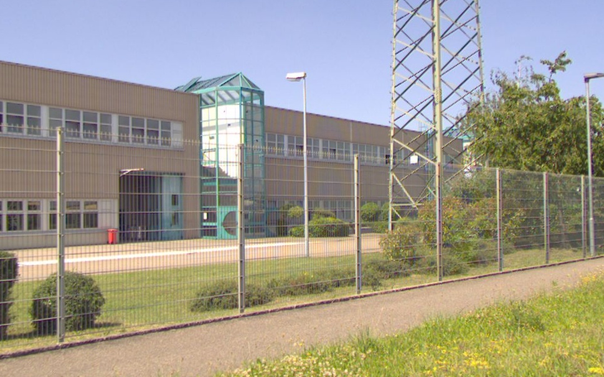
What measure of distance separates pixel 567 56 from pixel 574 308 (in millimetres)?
16634

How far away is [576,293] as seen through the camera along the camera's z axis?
948 cm

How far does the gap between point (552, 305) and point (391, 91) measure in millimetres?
22168

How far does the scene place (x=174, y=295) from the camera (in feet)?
44.0

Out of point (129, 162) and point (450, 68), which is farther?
point (129, 162)

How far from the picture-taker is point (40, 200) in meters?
34.4

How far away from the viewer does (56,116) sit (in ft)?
117

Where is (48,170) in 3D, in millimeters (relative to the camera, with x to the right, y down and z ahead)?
(-14944, -1043, 34859)

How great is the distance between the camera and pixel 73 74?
1434 inches

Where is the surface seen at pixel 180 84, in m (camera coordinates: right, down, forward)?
(-10.01, -8.17, 49.66)

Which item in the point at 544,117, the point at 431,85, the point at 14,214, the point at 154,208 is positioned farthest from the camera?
the point at 14,214

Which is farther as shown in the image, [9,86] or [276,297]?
[9,86]

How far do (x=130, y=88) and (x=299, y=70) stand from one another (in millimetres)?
17346

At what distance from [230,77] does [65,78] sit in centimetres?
1269

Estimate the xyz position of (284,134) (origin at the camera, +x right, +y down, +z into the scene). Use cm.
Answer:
(-161, -436, 5241)

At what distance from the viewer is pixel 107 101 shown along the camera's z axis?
38319 millimetres

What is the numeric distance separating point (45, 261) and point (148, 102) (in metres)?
16.6

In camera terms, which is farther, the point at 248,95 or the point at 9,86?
the point at 248,95

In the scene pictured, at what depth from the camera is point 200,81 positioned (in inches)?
1874

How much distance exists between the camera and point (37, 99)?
113 feet

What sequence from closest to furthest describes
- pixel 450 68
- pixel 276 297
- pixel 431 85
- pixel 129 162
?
pixel 276 297, pixel 450 68, pixel 431 85, pixel 129 162

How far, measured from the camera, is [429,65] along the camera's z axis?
2780 centimetres

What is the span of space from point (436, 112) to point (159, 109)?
19.5 metres
